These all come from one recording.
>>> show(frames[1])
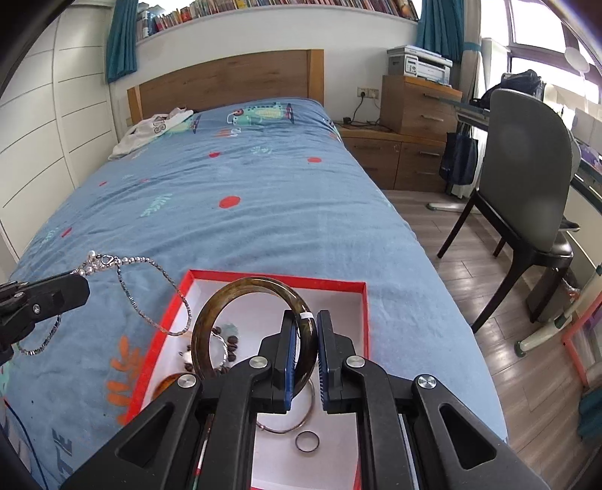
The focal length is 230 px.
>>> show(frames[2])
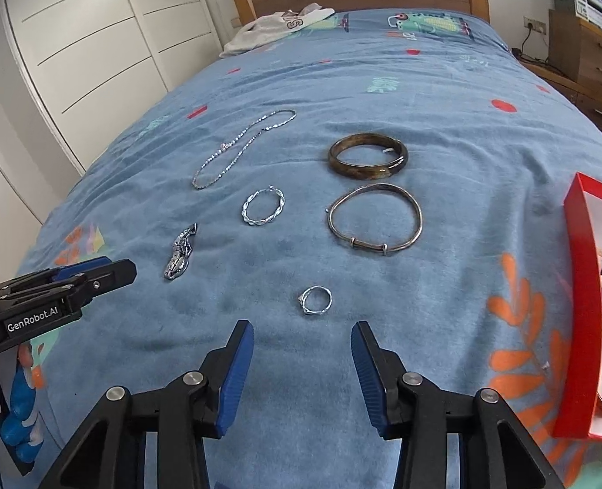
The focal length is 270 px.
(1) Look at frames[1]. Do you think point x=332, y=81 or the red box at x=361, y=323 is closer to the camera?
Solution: the red box at x=361, y=323
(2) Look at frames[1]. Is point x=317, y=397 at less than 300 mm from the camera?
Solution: yes
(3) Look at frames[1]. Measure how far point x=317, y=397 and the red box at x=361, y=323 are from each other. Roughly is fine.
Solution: around 82 mm
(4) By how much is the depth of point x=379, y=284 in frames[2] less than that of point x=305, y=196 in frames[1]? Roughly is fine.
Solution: 293 mm
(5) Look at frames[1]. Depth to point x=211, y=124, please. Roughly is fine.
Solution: around 1076 mm
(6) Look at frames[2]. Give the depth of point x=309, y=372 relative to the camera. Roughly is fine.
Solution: around 135 mm
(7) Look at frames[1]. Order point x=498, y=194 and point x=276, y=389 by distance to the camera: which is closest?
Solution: point x=276, y=389
